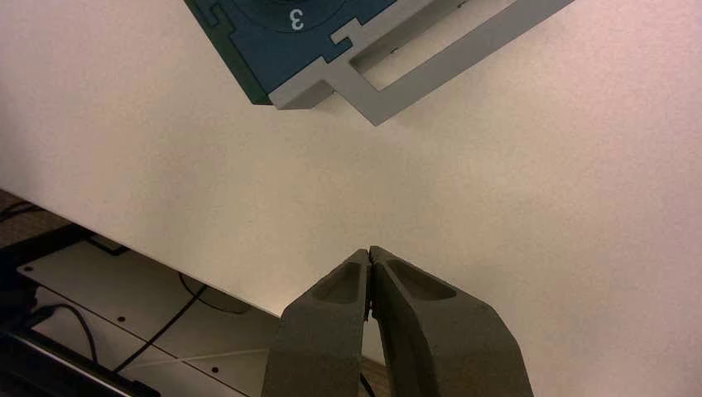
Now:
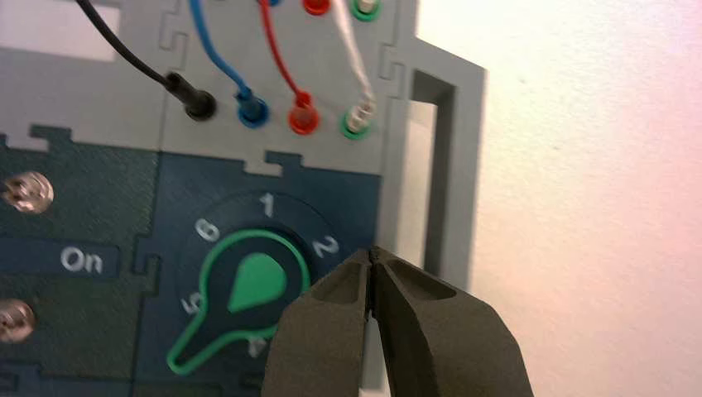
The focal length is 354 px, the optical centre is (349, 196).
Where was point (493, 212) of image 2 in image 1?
out of view
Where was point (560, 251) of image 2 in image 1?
out of view
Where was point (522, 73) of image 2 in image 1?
out of view
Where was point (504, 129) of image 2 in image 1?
out of view
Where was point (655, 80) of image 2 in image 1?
out of view
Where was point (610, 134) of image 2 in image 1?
out of view
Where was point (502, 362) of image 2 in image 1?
on the gripper
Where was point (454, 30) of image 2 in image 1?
out of view
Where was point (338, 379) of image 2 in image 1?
on the gripper
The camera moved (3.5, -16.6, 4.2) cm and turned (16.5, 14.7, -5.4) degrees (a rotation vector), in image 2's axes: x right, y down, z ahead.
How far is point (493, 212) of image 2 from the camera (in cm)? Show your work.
Same point in image 1: out of view, so can't triangulate
Depth ≈ 25.7 cm
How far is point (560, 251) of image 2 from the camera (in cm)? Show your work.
Same point in image 1: out of view, so can't triangulate
Depth ≈ 26.0 cm
